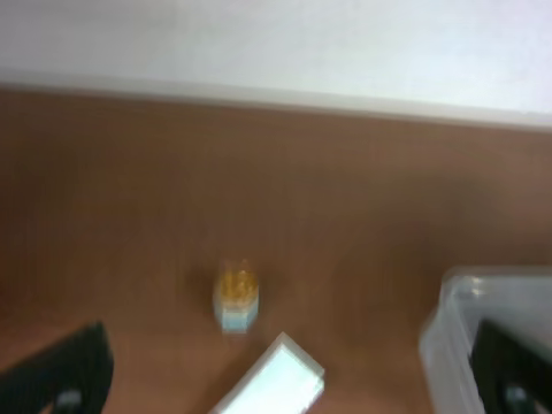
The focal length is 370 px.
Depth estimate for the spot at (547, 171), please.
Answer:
58.8 cm
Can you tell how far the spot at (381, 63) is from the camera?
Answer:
60.5 cm
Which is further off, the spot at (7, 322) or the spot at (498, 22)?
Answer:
the spot at (498, 22)
